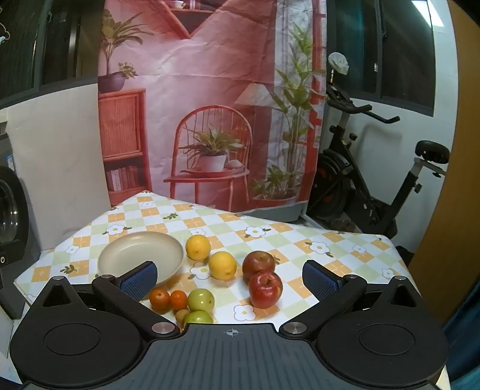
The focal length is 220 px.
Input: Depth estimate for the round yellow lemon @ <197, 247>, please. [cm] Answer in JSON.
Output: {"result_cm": 46.6}
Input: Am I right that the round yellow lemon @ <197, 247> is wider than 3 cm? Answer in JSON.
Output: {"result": true}
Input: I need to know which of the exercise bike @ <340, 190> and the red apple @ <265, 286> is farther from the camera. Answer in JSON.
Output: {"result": "exercise bike"}
